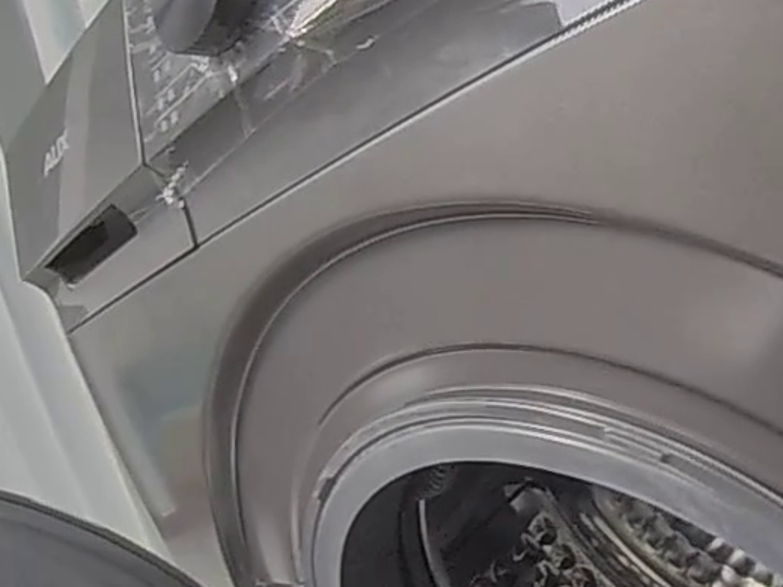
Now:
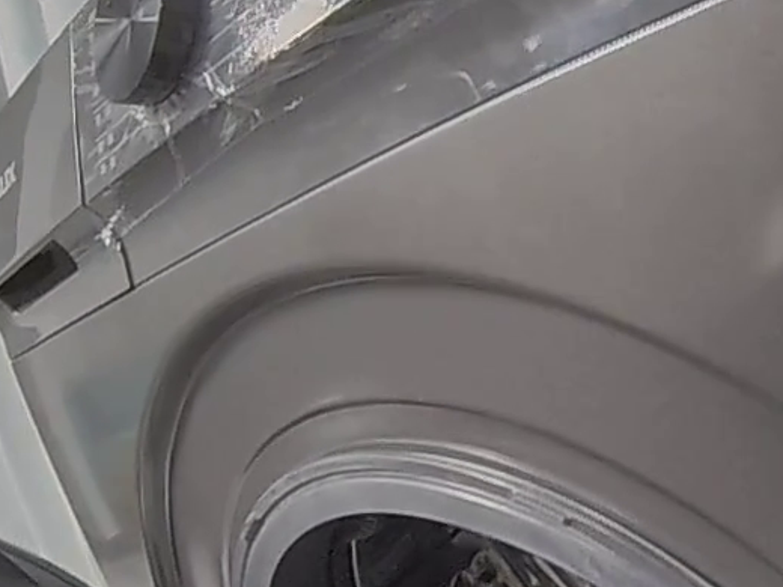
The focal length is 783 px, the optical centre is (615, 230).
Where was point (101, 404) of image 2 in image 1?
[153, 389]
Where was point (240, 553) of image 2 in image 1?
[310, 513]
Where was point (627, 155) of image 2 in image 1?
[727, 72]
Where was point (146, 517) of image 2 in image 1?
[212, 483]
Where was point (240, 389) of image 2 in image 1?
[310, 344]
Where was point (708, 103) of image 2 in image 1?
out of view
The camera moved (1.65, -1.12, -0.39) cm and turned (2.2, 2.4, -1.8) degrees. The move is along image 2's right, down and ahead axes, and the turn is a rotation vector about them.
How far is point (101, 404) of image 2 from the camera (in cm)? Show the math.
Same point in image 1: (153, 389)
Lens distortion: too large to triangulate
Depth ≈ 34.8 cm
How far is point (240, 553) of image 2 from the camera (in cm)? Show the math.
Same point in image 1: (310, 513)
Lens distortion: too large to triangulate
Depth ≈ 32.2 cm
